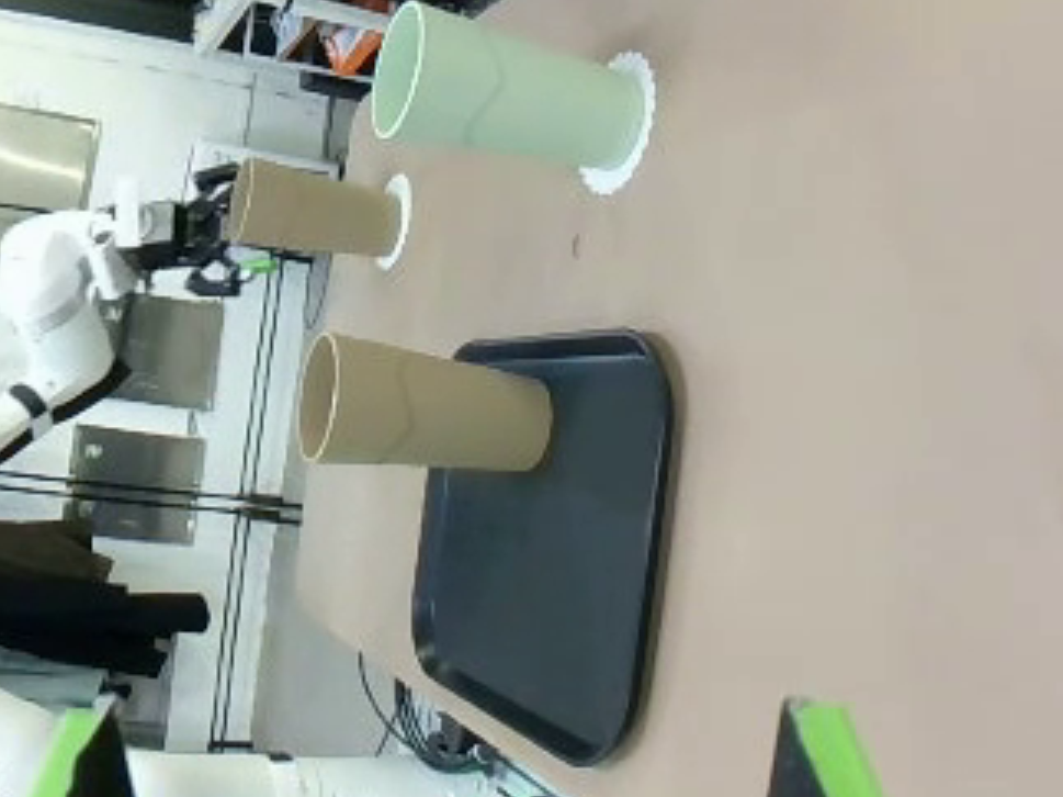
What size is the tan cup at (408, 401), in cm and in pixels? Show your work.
True size ≈ 16.8 cm
Opposite edges: (301, 397), (548, 407)
Size in the image = sqrt((548 - 301)^2 + (407 - 397)^2) = 247 px
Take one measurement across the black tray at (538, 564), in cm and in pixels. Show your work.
True size ≈ 26.6 cm
Opposite edges: (519, 730), (564, 337)
Size in the image = sqrt((564 - 519)^2 + (730 - 337)^2) = 396 px
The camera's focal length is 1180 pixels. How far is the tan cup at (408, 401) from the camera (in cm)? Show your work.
Distance from the camera = focal length * true size / size in the image = 1180 * 16.8 / 247 = 80.3 cm
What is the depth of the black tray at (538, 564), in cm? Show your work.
Distance from the camera = focal length * true size / size in the image = 1180 * 26.6 / 396 = 79.3 cm
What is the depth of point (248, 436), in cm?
471.7
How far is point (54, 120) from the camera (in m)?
4.462
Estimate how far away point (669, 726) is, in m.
0.624
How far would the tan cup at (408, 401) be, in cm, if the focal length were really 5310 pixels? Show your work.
Distance from the camera = focal length * true size / size in the image = 5310 * 16.8 / 247 = 361.2 cm
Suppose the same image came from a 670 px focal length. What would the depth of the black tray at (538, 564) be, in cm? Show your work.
Distance from the camera = focal length * true size / size in the image = 670 * 26.6 / 396 = 45.0 cm
